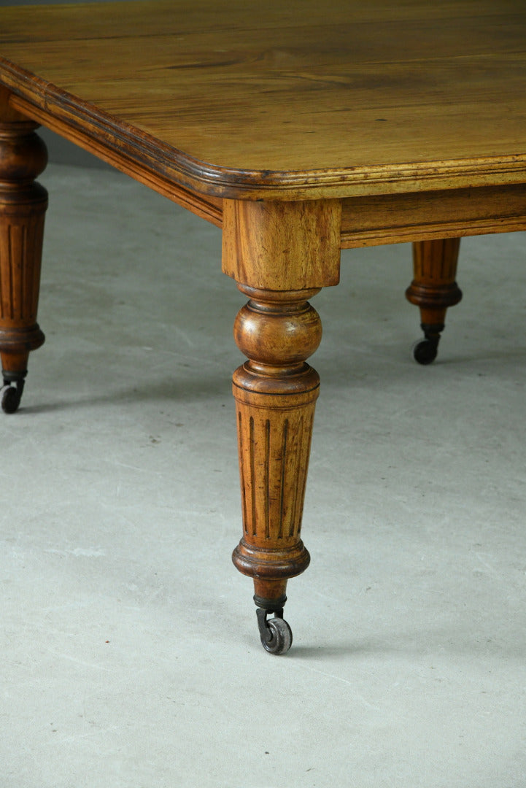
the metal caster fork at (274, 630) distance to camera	9.0 ft
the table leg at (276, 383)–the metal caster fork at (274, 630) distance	1.3 ft
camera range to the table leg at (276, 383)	8.5 ft
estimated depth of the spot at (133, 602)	9.4 ft
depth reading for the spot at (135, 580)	9.6 ft
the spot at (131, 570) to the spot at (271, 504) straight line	1.3 ft
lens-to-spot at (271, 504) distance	8.8 ft
